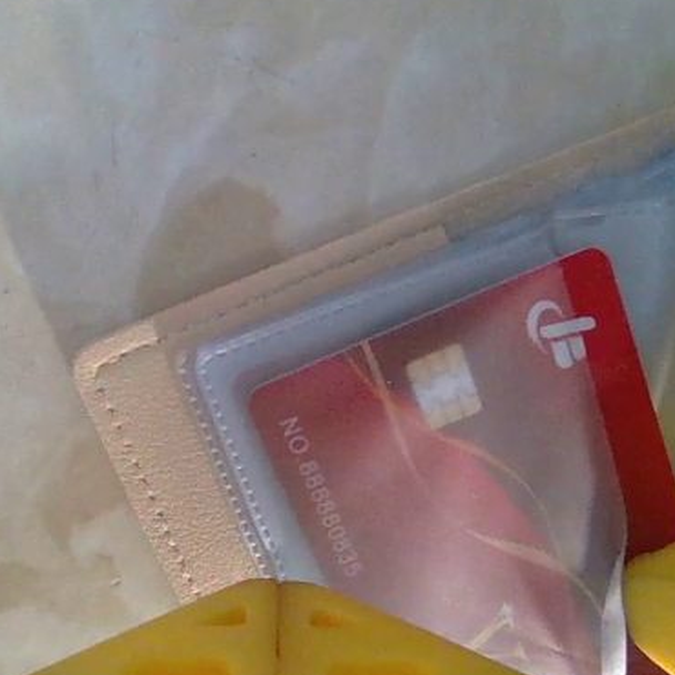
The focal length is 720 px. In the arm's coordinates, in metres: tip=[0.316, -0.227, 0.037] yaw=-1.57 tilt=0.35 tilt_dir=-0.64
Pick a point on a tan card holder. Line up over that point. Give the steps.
Tan card holder: pixel (141, 464)
Going straight down, the gripper lands at: (248, 546)
Gap right in the image: about -0.016 m
Gap up in the image: about 0.014 m
Image right, in the arm's axes = (cos(yaw), sin(yaw)) = (cos(-1.57), sin(-1.57)) = (0.001, -1.000)
Image up, in the arm's axes = (-sin(yaw), cos(yaw)) = (1.000, 0.001)
Move = gap right * image right + gap up * image up = -0.016 * (0.001, -1.000) + 0.014 * (1.000, 0.001) = (0.014, 0.016) m
Target = tip + move = (0.316, -0.227) + (0.014, 0.016) = (0.330, -0.211) m
Length of the move = sqrt(0.014^2 + 0.016^2) = 0.021 m
Lined up to begin with (within 0.02 m)? 0.021 >= 0.02, so no
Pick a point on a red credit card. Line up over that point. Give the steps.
Red credit card: pixel (467, 464)
Going straight down, the gripper lands at: (248, 546)
Gap right in the image: about 0.031 m
Gap up in the image: about 0.016 m
Image right, in the arm's axes = (cos(yaw), sin(yaw)) = (cos(-1.57), sin(-1.57)) = (0.001, -1.000)
Image up, in the arm's axes = (-sin(yaw), cos(yaw)) = (1.000, 0.001)
Move = gap right * image right + gap up * image up = 0.031 * (0.001, -1.000) + 0.016 * (1.000, 0.001) = (0.016, -0.031) m
Target = tip + move = (0.316, -0.227) + (0.016, -0.031) = (0.332, -0.258) m
Length of the move = sqrt(0.016^2 + (-0.031)^2) = 0.035 m
Lined up to begin with (within 0.02 m)? 0.035 >= 0.02, so no
